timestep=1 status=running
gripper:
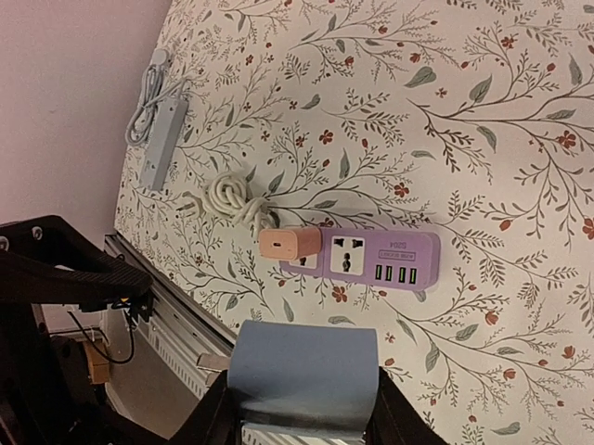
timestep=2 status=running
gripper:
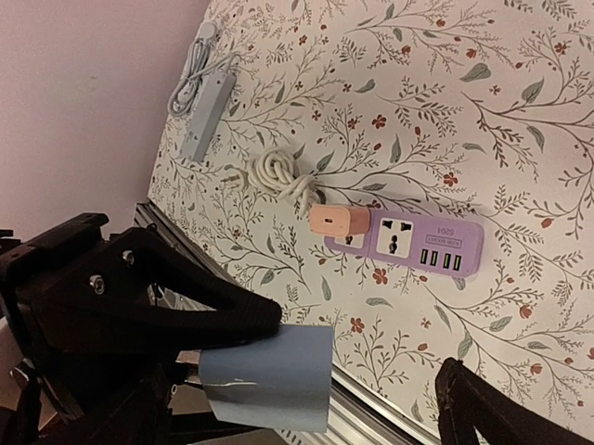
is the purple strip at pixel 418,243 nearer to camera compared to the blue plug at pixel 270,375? No.
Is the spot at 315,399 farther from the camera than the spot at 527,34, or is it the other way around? spot at 527,34
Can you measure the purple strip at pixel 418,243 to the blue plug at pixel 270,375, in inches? 8.5
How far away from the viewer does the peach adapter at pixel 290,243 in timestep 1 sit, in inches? 10.6
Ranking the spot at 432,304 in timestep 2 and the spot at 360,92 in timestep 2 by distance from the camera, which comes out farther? spot at 360,92 in timestep 2
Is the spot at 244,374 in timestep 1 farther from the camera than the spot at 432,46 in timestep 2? No.
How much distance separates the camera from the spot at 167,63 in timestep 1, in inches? 23.1
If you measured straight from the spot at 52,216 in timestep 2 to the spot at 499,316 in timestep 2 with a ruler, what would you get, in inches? 34.6
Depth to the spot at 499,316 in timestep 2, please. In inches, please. 9.4
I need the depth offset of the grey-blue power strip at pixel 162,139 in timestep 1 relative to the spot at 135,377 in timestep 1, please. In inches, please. -4.6
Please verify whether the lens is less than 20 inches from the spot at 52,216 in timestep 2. No.
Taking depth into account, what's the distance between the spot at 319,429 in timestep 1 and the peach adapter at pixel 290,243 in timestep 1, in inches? 7.6
